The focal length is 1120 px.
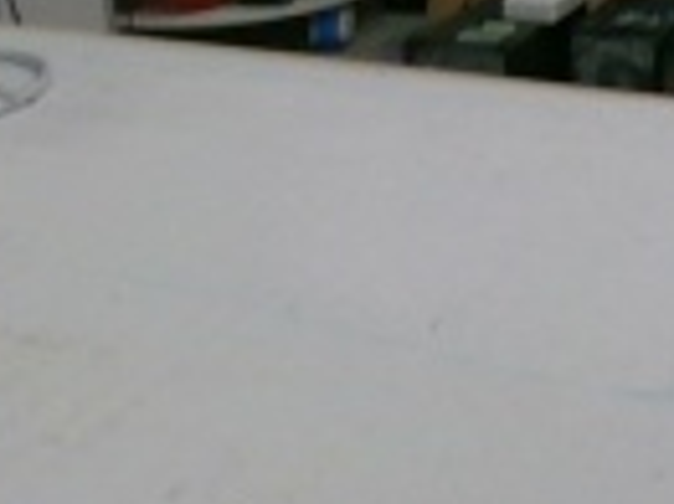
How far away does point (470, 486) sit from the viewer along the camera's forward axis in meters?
0.218

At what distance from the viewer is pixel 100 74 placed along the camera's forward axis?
1.684ft

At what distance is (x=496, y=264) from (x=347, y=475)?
101mm

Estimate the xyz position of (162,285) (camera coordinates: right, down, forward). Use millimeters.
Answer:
(-48, 9, 308)

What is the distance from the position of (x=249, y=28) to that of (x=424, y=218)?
275.8cm

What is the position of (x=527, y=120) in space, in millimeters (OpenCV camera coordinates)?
(71, -49, 415)

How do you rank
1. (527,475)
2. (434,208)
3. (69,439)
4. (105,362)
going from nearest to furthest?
(527,475) → (69,439) → (105,362) → (434,208)

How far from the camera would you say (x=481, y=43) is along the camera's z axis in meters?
1.662

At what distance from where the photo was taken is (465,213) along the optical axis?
1.111ft

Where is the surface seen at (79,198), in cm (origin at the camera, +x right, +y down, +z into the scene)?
(-8.5, -1.8, 37.1)

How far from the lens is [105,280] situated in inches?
12.29

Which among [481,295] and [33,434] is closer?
[33,434]

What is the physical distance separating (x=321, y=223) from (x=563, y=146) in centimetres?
9.9

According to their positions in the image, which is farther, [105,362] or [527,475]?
[105,362]

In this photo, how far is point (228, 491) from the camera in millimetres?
221

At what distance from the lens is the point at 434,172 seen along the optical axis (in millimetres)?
373

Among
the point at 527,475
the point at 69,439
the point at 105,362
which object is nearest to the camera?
the point at 527,475

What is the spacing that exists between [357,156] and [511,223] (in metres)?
0.079

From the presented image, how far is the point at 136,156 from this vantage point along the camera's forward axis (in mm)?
407

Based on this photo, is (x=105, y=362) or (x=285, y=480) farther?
(x=105, y=362)

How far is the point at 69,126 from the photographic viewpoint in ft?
1.464

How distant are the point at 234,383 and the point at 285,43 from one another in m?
2.922

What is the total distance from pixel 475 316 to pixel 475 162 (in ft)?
0.356
